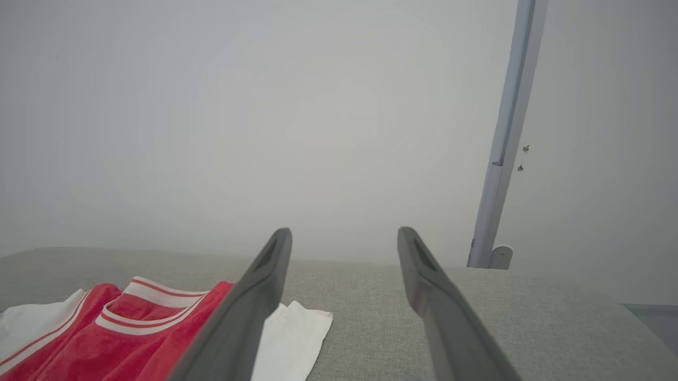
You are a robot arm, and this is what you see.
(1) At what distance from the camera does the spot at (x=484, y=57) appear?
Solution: 39.0 cm.
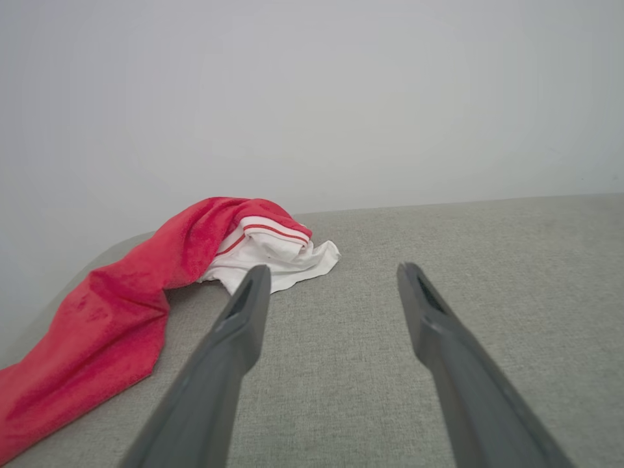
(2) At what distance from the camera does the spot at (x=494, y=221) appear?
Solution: 36.3 cm.
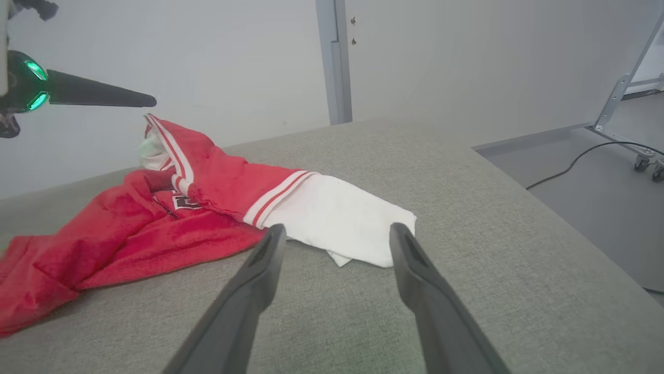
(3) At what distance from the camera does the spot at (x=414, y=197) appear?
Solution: 26.9 cm.
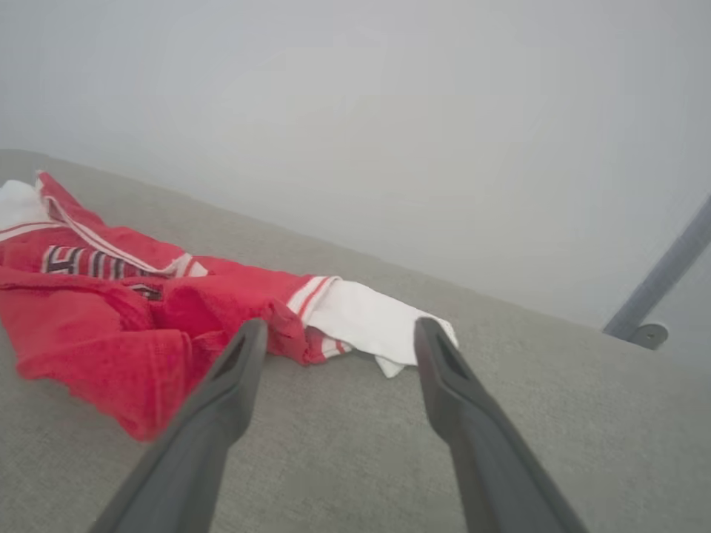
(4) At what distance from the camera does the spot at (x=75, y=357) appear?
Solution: 17.4 cm.
